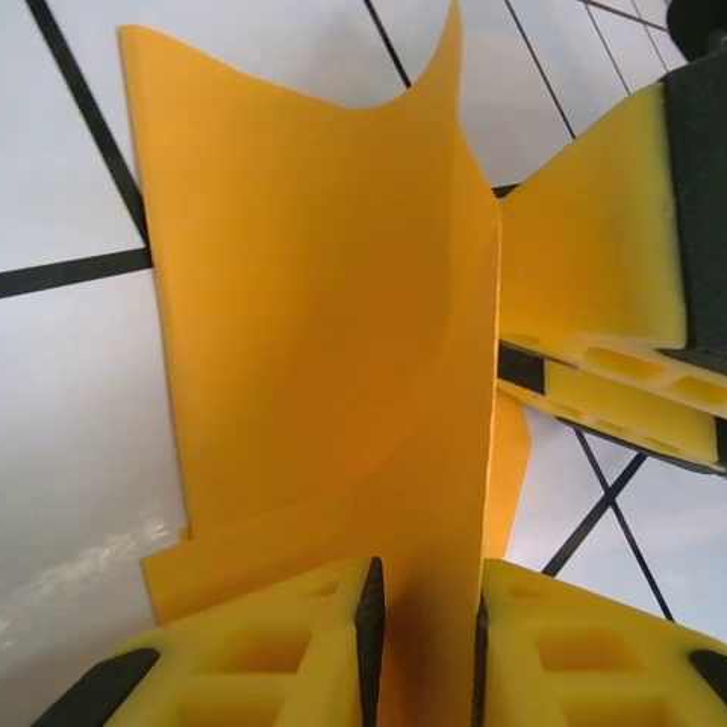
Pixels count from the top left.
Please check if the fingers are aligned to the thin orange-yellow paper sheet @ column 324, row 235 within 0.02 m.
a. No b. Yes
a.
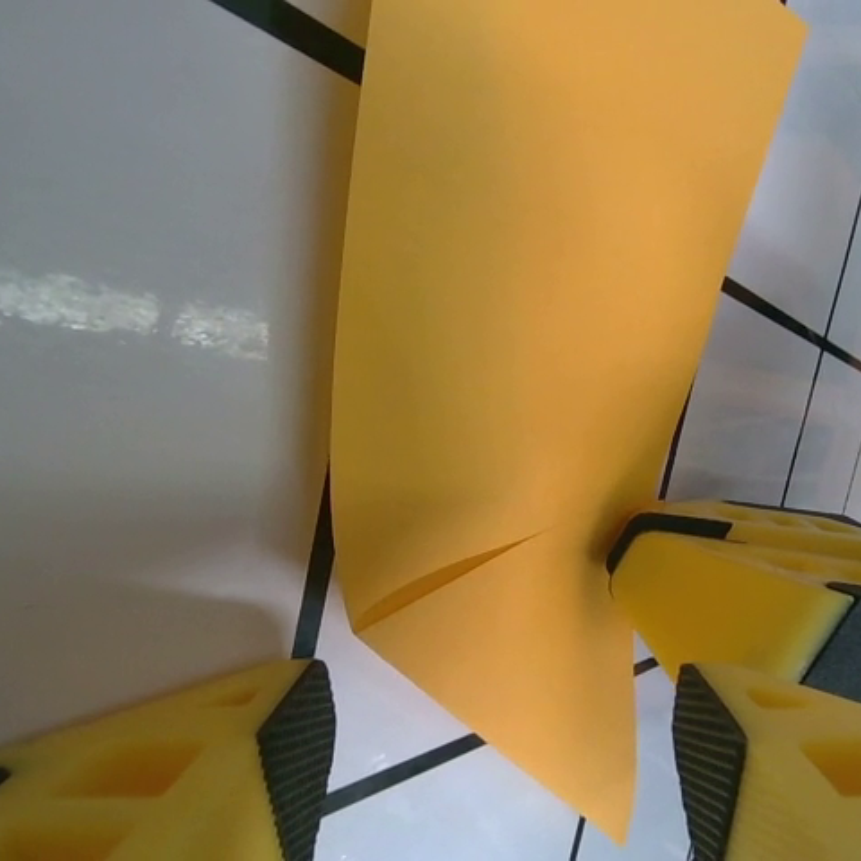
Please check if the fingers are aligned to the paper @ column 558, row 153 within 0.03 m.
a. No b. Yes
a.
